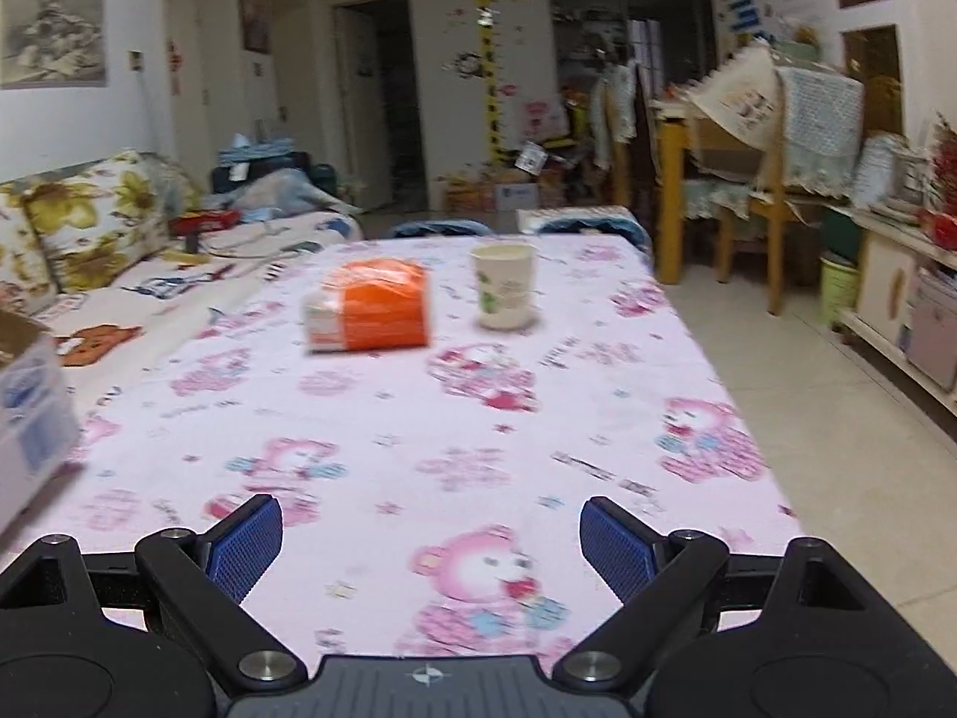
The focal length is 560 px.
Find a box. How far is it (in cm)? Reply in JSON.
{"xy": [507, 195], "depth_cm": 382.9}
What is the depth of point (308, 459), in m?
0.358
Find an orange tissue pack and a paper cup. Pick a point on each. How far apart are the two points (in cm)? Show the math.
Orange tissue pack: at (374, 302), depth ~ 50.5 cm
Paper cup: at (503, 266), depth ~ 51.4 cm
Gap across the image ~ 12.4 cm
Depth gap = 51.4 - 50.5 = 0.9 cm
Total distance = sqrt(gap across the image**2 + depth gap**2) = sqrt(12.4**2 + 0.9**2) = 12.4 cm
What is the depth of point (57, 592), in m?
0.071
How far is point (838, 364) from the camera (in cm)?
125.3
